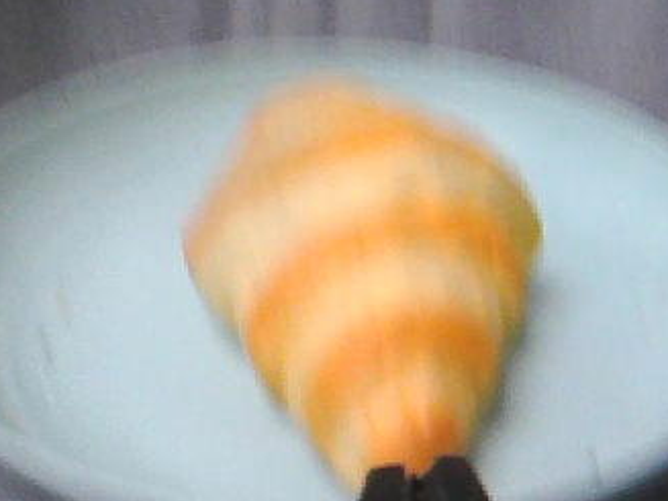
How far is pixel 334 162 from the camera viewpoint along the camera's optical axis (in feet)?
0.739

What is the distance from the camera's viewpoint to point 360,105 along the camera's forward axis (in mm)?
248

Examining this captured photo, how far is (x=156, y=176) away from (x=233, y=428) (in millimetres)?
108

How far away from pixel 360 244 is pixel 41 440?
0.078 metres

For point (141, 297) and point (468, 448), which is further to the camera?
point (141, 297)

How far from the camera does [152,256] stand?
0.913 feet

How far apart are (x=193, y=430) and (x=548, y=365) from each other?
86mm

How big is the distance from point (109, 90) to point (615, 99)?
0.640ft

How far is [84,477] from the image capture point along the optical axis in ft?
0.675

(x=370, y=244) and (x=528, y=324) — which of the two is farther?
(x=528, y=324)

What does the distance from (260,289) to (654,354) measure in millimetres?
98

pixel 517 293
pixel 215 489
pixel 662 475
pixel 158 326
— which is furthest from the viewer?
pixel 158 326

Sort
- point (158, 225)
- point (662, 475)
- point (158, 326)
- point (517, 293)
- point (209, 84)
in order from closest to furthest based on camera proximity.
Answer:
point (662, 475) → point (517, 293) → point (158, 326) → point (158, 225) → point (209, 84)

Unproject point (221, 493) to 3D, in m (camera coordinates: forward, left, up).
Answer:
(0.206, 0.023, -0.050)

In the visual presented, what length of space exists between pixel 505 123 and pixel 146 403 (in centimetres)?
15.5

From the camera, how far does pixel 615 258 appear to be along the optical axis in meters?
0.275

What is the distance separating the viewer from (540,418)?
0.224 meters

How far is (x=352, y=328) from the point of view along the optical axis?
7.95 inches

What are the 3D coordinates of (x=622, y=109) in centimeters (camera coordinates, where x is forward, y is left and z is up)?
(38.0, -11.1, 5.5)

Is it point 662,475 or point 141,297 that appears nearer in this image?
point 662,475

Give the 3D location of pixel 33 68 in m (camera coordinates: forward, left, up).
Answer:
(0.401, 0.115, 0.070)

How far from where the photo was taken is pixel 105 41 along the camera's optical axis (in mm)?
427

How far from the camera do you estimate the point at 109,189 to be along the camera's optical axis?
296 millimetres
